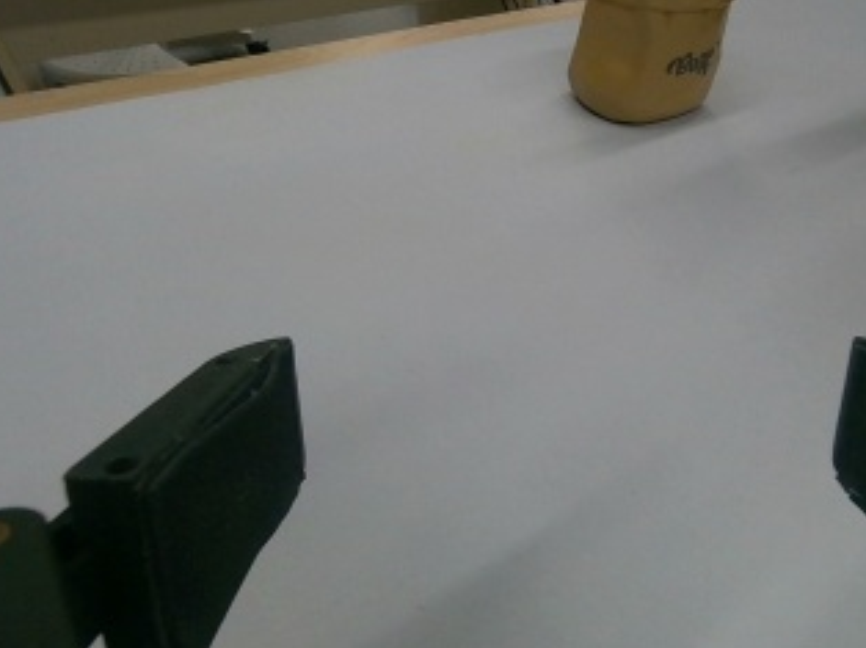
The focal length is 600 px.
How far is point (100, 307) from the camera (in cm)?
21.4
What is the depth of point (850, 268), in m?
0.25
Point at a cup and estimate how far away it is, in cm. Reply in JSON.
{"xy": [649, 53], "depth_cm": 30.9}
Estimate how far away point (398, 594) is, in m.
0.14
